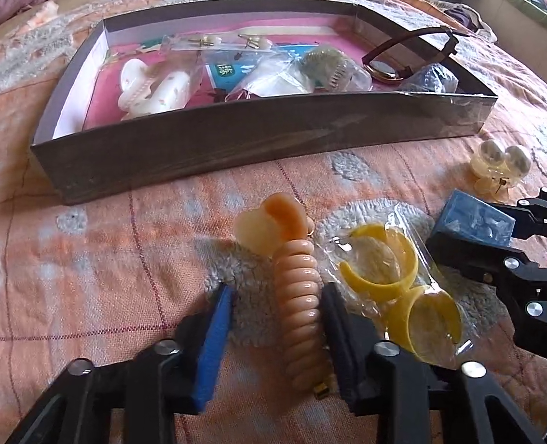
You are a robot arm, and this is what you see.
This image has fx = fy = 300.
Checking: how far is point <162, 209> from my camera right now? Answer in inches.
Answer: 5.0
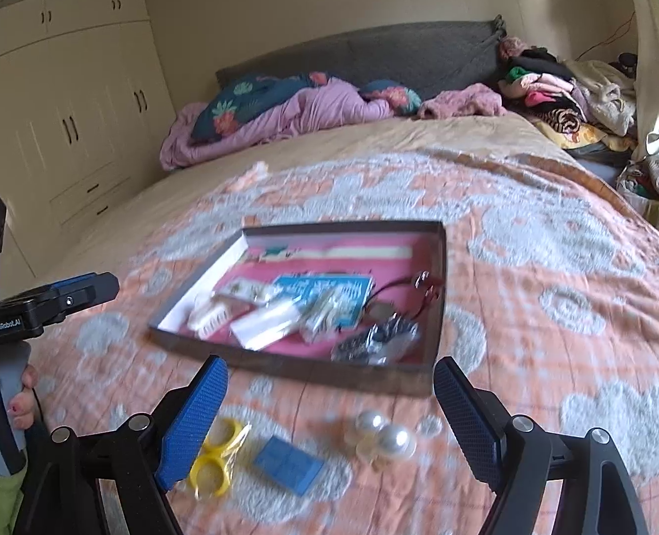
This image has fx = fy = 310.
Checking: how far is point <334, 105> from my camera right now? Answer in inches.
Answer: 54.2
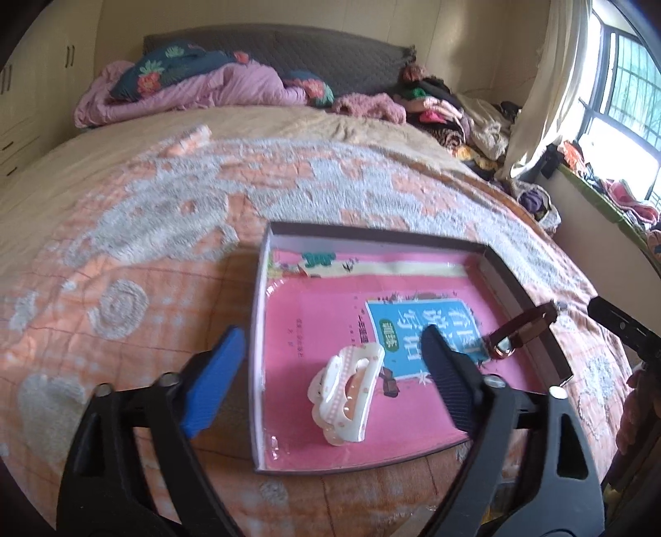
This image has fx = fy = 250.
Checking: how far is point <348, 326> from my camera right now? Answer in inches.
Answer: 8.4
